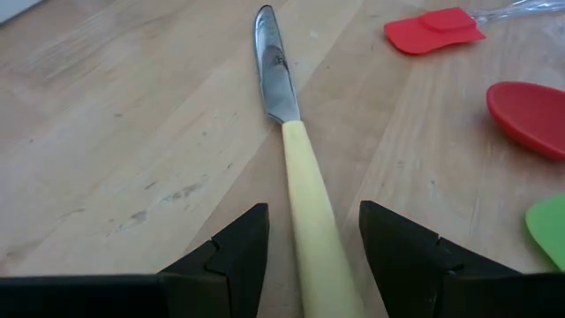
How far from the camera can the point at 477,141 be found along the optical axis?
0.139m

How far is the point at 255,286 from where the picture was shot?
83 mm

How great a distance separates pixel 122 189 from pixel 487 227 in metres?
0.150

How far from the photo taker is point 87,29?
0.169m

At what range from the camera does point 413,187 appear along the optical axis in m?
0.123

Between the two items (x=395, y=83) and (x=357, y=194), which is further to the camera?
(x=395, y=83)

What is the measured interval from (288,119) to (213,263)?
0.082 metres

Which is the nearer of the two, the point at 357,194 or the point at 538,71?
the point at 357,194

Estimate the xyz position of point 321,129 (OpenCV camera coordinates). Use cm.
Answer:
(1.8, -1.6, 13.8)

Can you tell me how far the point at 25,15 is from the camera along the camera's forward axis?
0.562 feet

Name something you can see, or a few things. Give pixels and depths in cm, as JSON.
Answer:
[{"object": "cream-handled knife", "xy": [300, 177], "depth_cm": 11.4}]

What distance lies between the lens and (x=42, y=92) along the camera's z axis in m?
0.141

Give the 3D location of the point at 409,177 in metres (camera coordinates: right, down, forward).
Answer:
(0.055, 0.007, 0.126)

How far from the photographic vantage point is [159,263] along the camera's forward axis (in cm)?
10.1

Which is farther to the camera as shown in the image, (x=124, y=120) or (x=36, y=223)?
(x=124, y=120)

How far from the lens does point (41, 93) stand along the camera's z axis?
0.140 m

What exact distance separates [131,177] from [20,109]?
0.230 ft

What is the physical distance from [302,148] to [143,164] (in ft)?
0.224
